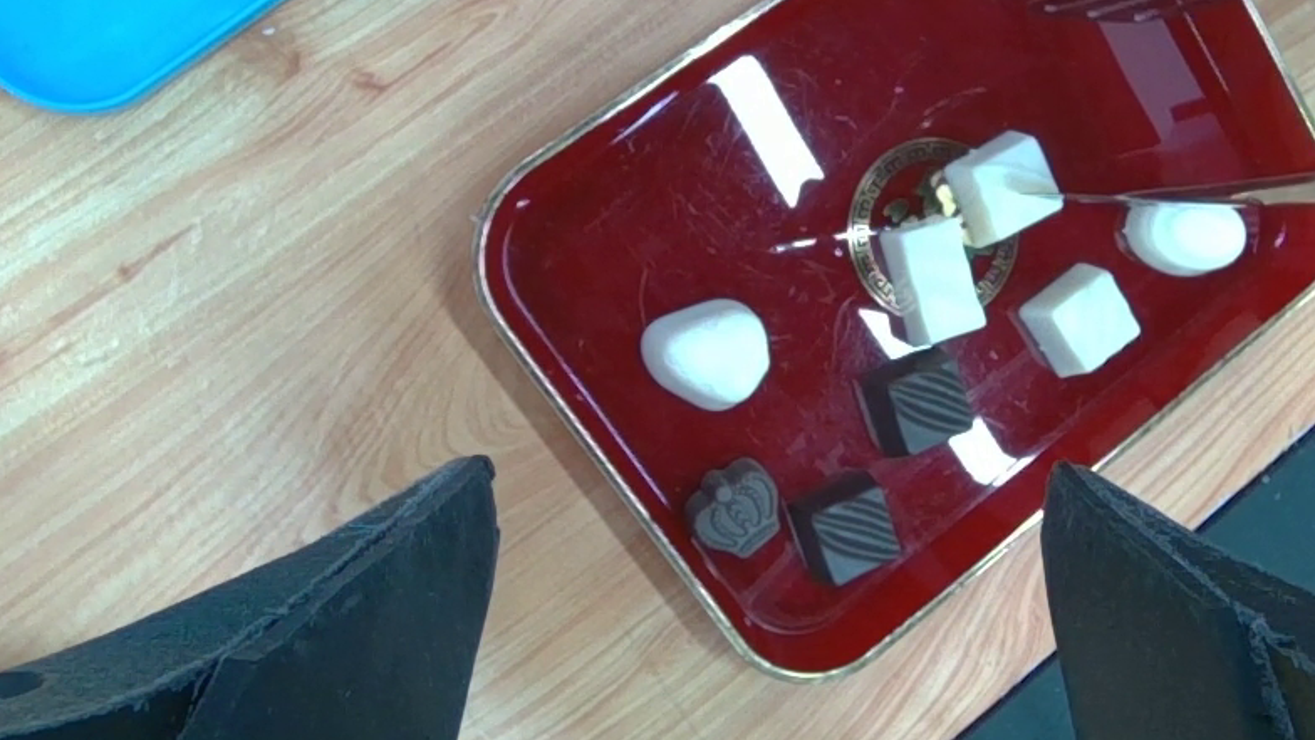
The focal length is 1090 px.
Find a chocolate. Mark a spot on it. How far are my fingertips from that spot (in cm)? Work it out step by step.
Where the fingertips would meet: pixel (768, 493), depth ≈ 14.9 cm
Chocolate: pixel (918, 408), depth ≈ 31.1 cm
Ahead = object depth − fingertip depth = 31.1 − 14.9 = 16.2 cm
Right of the fingertips ≈ 4.2 cm
Down from the fingertips ≈ -0.4 cm
Total distance = √(ahead² + right² + down²) = √(16.2² + 4.2² + (-0.4)²) = 16.7 cm
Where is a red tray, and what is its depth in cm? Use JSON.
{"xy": [701, 198], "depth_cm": 30.6}
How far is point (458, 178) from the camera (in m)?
0.290
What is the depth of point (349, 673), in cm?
9.7
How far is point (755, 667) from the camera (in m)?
0.302
